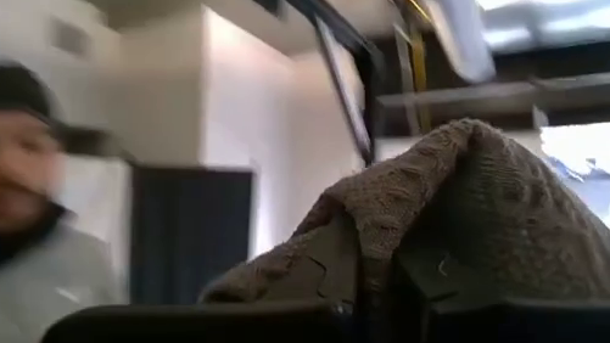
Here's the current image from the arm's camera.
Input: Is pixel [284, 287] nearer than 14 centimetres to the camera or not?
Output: Yep
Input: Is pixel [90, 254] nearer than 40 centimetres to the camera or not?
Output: Nope
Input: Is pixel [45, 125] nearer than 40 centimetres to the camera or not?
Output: Nope
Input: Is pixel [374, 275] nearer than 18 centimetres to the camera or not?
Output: Yep
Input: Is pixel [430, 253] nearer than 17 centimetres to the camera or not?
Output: Yep
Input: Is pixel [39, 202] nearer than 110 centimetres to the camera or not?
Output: Yep
